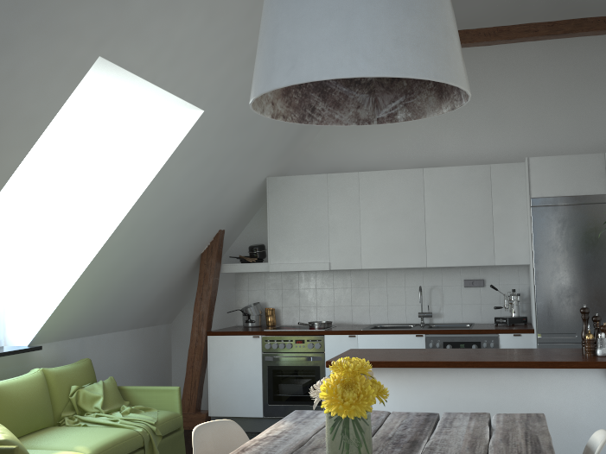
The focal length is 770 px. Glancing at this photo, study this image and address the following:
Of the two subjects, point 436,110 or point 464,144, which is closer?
point 436,110

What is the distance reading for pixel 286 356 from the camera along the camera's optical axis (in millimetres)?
6921

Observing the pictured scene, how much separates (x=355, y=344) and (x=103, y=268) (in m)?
2.30

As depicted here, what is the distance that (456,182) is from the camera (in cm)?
689

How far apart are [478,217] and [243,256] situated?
2.33m

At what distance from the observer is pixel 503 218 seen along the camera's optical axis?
677 cm

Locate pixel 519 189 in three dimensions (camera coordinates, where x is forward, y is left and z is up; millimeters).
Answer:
(6746, -1913, 333)

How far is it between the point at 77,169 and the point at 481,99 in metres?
3.86

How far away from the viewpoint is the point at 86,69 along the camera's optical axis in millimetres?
3994

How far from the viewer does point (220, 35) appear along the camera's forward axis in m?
4.86

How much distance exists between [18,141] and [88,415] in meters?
2.25

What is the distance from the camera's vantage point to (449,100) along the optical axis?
255 centimetres

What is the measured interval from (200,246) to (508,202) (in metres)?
2.84

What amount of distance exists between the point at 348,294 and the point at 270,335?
999mm

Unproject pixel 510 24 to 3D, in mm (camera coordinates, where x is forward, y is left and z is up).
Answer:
(7294, -1995, 1949)

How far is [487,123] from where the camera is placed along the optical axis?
7298 mm

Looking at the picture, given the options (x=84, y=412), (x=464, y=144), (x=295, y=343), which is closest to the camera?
(x=84, y=412)

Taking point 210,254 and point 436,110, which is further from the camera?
point 210,254

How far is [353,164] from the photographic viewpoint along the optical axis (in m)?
7.62

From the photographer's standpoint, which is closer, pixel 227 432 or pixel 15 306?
pixel 227 432

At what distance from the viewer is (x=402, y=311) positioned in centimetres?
741

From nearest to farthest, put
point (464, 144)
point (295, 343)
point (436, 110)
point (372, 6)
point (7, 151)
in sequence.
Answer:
1. point (372, 6)
2. point (436, 110)
3. point (7, 151)
4. point (295, 343)
5. point (464, 144)

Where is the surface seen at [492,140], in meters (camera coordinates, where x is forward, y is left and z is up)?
(7.28, -1.81, 0.83)
